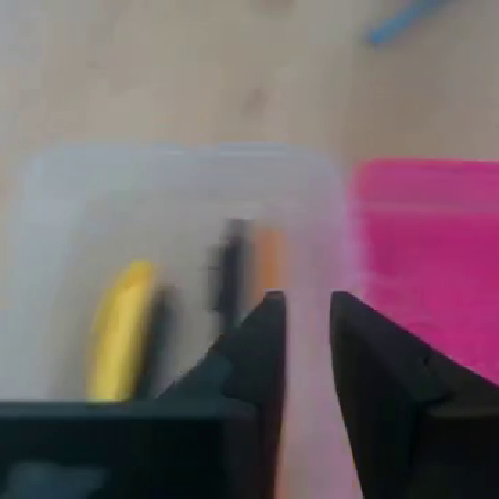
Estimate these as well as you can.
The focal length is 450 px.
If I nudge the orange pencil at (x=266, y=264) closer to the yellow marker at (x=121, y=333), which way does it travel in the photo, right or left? left
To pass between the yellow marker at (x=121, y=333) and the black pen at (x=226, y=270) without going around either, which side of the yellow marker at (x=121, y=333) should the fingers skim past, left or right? right
